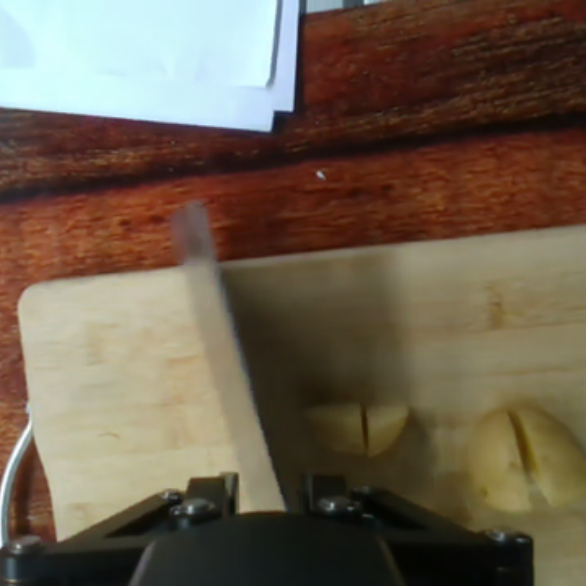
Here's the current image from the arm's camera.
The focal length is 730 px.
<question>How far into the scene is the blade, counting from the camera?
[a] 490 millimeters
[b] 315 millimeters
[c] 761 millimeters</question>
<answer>b</answer>
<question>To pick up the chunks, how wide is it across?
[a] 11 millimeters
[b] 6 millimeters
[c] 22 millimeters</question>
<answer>c</answer>
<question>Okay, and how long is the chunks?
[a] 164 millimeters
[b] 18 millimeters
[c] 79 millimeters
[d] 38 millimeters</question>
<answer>d</answer>
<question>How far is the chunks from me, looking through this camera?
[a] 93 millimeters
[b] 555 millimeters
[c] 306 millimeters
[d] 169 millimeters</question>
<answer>c</answer>
